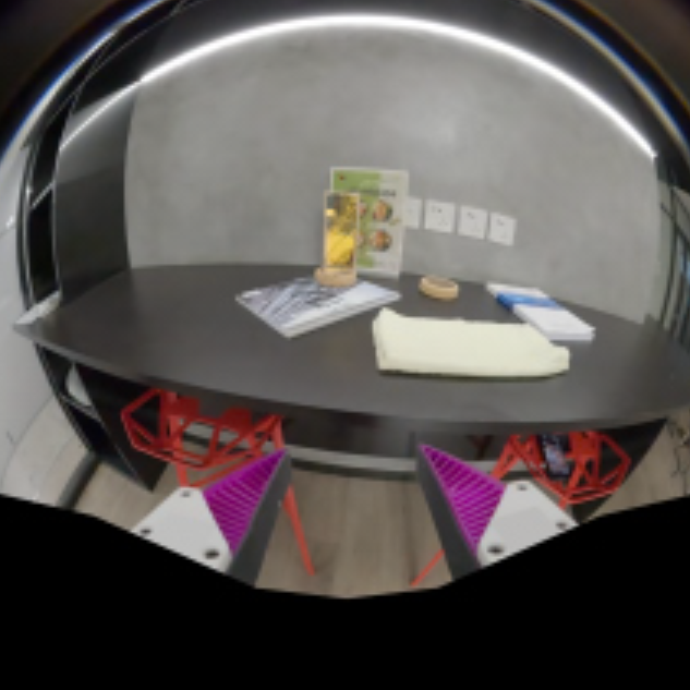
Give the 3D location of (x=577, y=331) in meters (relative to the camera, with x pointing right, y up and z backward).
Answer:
(0.564, 0.028, -0.521)

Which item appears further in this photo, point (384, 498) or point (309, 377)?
point (384, 498)

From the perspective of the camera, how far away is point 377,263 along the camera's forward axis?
79.0cm

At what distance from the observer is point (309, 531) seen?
3.525 feet

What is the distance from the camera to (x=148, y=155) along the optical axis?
27.95 inches

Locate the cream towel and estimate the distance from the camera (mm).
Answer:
(469, 345), 459 mm

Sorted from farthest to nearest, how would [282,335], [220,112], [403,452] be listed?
[403,452] → [220,112] → [282,335]

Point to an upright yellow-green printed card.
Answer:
[364,224]

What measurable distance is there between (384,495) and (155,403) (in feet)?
4.100

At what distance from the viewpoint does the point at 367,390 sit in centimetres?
37.0

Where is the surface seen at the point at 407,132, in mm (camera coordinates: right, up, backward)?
(177, 605, -634)

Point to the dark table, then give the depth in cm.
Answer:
(178,328), 49.1 cm

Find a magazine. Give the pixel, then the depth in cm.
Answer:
(315, 302), 59.4 cm

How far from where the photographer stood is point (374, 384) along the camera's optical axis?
38.1 centimetres

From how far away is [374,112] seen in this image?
2.017 ft

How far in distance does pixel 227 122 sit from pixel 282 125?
0.684 ft

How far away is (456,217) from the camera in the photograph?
2.416 feet

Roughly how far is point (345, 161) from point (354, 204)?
221 millimetres

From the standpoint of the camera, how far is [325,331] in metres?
0.505

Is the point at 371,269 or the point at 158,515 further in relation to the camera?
the point at 371,269

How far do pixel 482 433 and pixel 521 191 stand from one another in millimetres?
760
